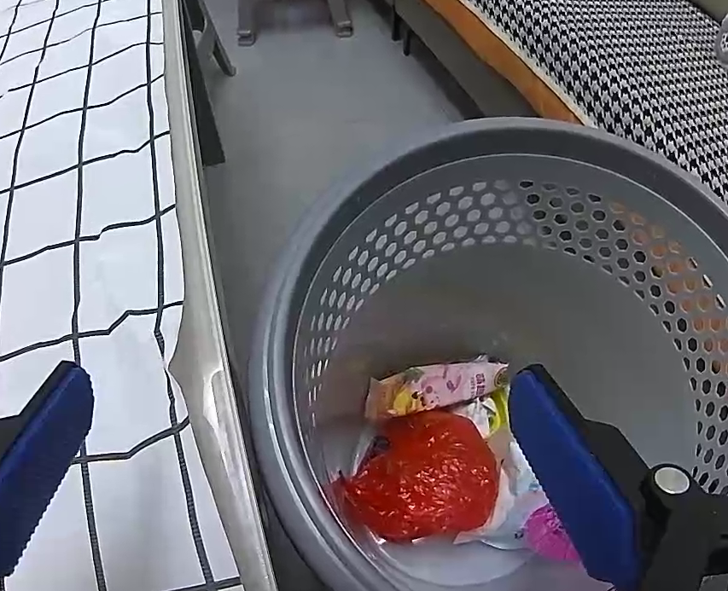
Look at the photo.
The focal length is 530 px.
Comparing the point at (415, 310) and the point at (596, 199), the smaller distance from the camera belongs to the point at (596, 199).
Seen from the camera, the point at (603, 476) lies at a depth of 78 millimeters.
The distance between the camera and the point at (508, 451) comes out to 382 millimeters.
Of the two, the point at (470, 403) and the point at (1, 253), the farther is the point at (470, 403).
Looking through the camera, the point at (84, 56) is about 262 millimeters away.
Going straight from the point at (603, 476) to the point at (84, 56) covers 329 millimeters.
